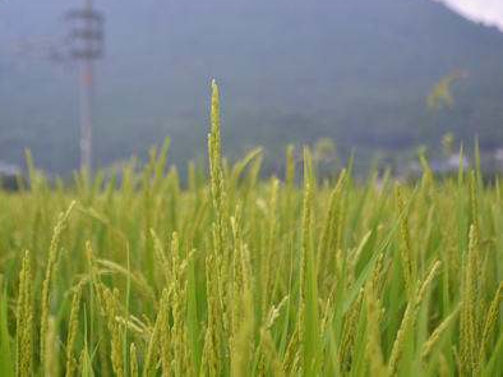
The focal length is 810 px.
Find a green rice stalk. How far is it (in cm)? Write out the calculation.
Position in the image: (51, 275)
Endpoints: (41, 361), (72, 202)
Span in pixels = sqrt((72 - 41)^2 + (361 - 202)^2) = 162 px
Real span: about 20.0 cm
Distance = focal length * real span / span in pixels = 810 * 20.0 / 162 = 100.0 cm
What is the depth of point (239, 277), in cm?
91.4
